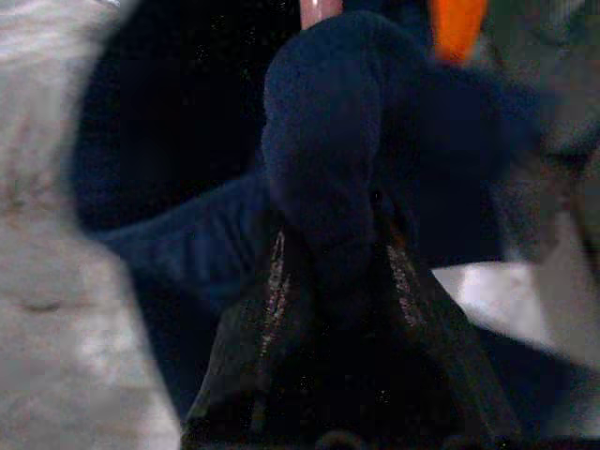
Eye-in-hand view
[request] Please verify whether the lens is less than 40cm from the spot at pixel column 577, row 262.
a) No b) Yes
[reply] a)
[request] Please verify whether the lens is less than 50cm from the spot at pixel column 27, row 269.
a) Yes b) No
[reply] b)
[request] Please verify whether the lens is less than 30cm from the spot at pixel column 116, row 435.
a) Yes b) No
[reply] b)
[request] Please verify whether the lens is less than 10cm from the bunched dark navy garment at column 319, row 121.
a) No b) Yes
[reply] b)
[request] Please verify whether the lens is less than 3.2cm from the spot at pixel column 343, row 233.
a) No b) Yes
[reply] a)
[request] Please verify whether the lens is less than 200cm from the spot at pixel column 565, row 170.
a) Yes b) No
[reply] a)
